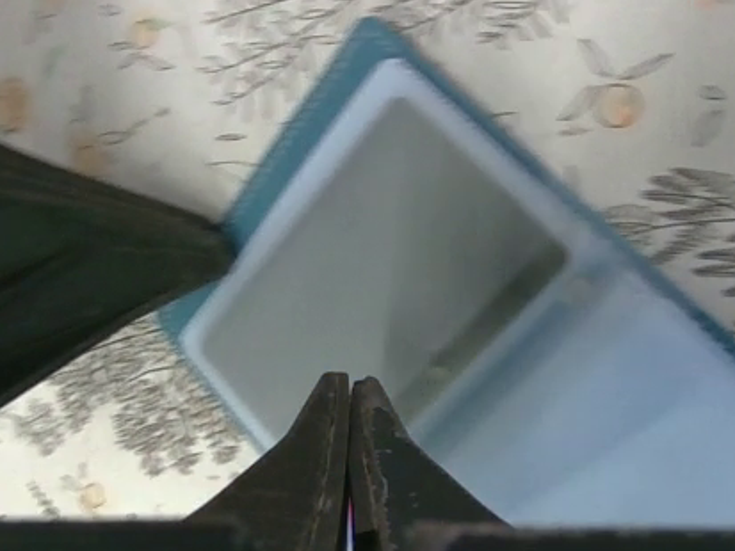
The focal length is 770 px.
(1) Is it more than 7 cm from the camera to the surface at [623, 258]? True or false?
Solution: true
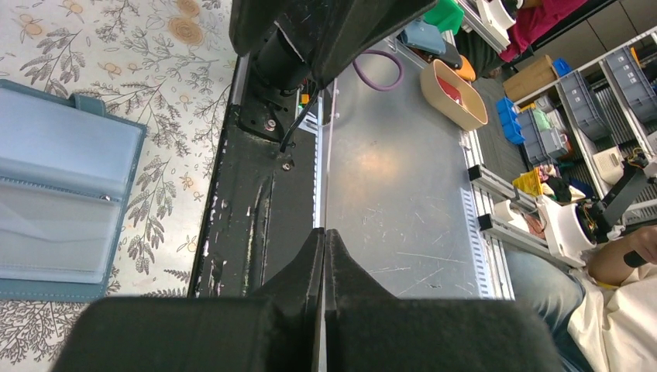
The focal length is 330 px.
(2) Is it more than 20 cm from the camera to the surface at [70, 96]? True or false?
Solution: true
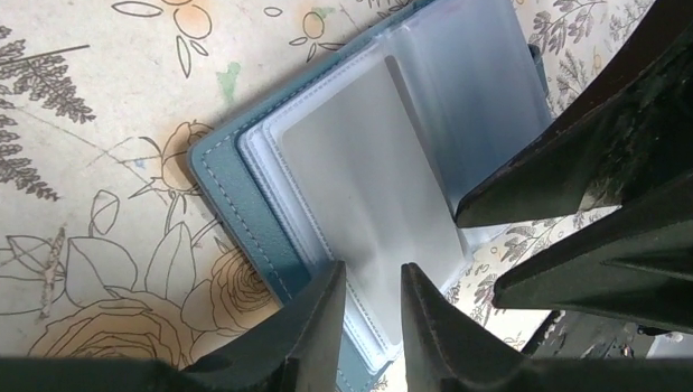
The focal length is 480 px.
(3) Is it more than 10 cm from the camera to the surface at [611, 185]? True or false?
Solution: true
